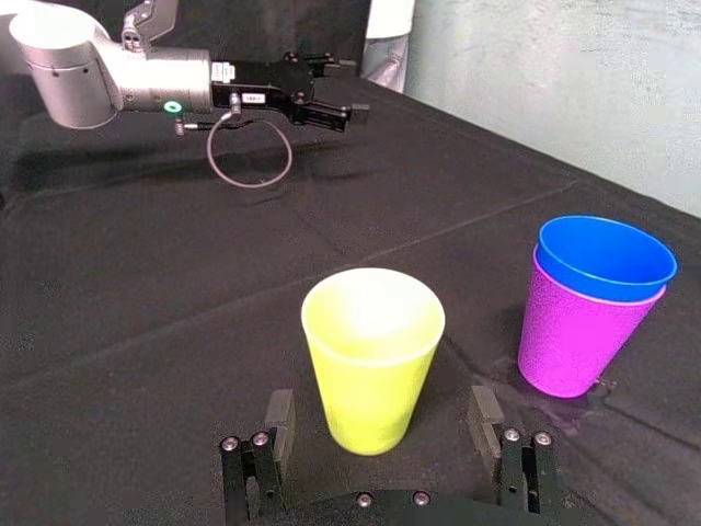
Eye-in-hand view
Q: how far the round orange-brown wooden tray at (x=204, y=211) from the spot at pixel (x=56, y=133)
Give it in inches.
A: I'd need a view that shows the round orange-brown wooden tray, and this one doesn't.
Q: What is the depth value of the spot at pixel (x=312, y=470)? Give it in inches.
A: Roughly 8.5 inches
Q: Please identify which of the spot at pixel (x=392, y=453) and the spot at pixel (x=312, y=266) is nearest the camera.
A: The spot at pixel (x=392, y=453)
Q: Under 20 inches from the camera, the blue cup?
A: Yes
